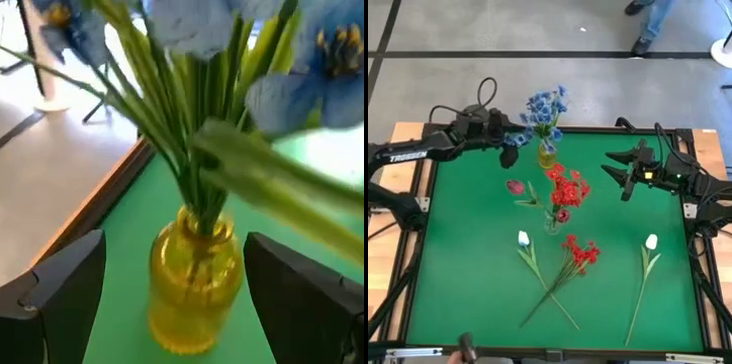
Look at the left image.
### How far is the yellow vase at pixel (195, 278) from where the picture was taken in inches?
Its depth is about 7.9 inches.

### teleop check: sideways distance from claw to the yellow vase at pixel (195, 278) in inches?
Looks like 0.8 inches to the right.

### Going by the picture from the wrist, should the gripper shift up or shift down to point at the yellow vase at pixel (195, 278)?
Head down to aim at the yellow vase at pixel (195, 278).

